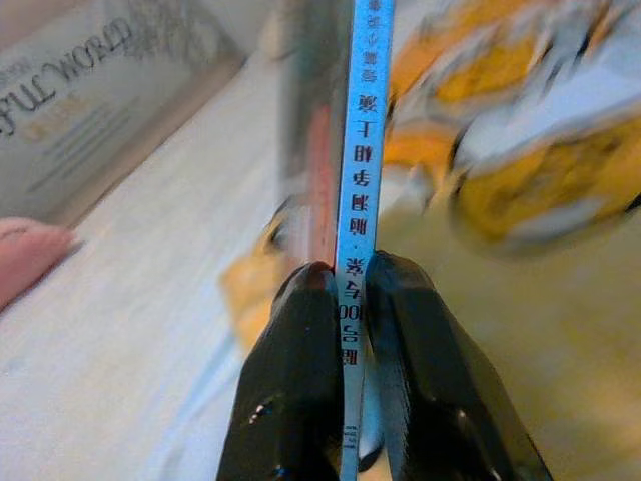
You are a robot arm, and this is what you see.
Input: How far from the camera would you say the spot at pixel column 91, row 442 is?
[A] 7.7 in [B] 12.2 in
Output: B
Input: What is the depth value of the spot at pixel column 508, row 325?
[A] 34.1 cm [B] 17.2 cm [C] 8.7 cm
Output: B
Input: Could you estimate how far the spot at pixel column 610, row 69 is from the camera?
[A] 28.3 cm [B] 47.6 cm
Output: A
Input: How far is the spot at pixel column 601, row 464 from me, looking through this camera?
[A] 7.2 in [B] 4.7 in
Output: B
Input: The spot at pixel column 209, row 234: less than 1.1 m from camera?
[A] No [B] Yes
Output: B
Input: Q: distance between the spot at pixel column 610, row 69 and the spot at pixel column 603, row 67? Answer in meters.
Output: 0.008 m
